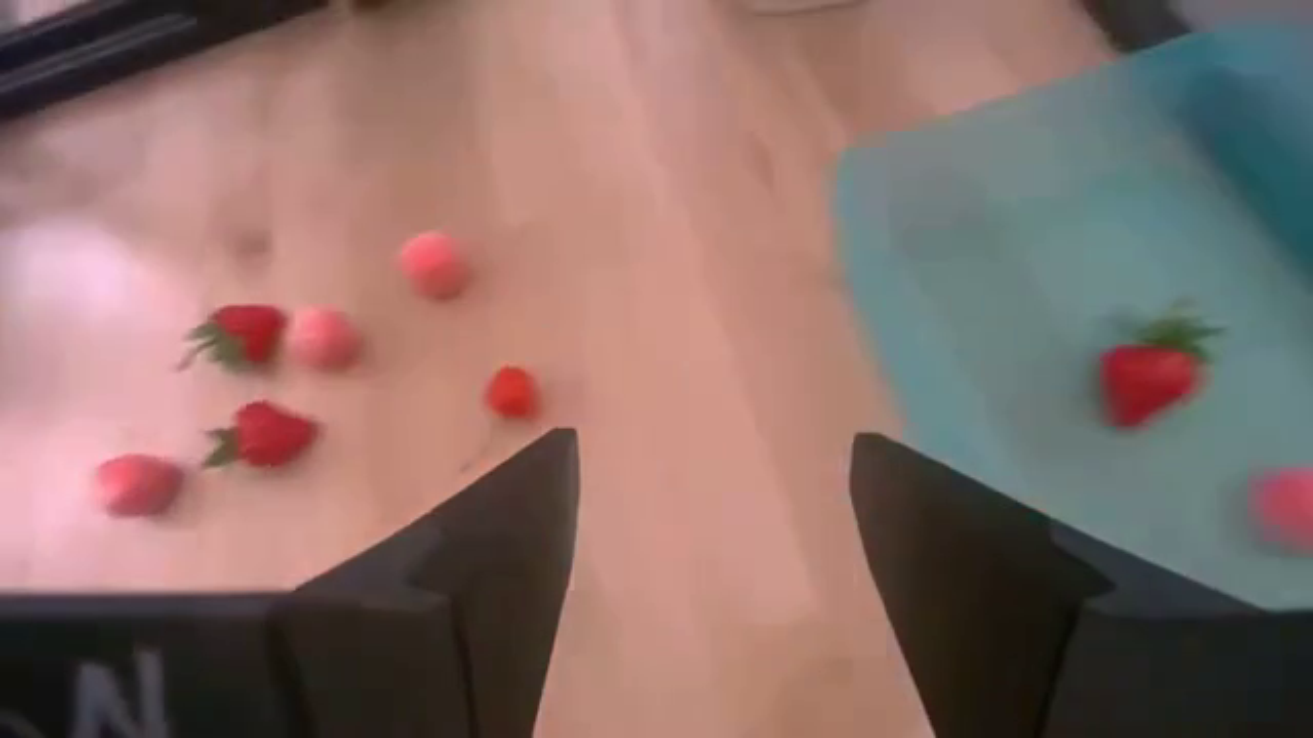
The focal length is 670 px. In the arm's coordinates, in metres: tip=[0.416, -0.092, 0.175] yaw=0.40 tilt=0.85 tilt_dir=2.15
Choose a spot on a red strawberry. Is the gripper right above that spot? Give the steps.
Red strawberry: at (1149, 374)
Going straight down, the gripper lands at: (767, 619)
Gap right in the picture ≈ 0.154 m
Gap up in the picture ≈ 0.082 m
Picture right, in the arm's axes = (cos(yaw), sin(yaw)) = (cos(0.40), sin(0.40)) = (0.921, 0.389)
Picture up, in the arm's axes = (-sin(yaw), cos(yaw)) = (-0.389, 0.921)
Move = gap right × picture right + gap up × picture up = 0.154 × (0.921, 0.389) + 0.082 × (-0.389, 0.921) = (0.110, 0.135) m
New position = tip + move = (0.416, -0.092) + (0.110, 0.135) = (0.526, 0.043) m
Distance to move = √(0.110² + 0.135²) = 0.174 m
Lined up (within 0.02 m)? 0.174 ≥ 0.02, so no
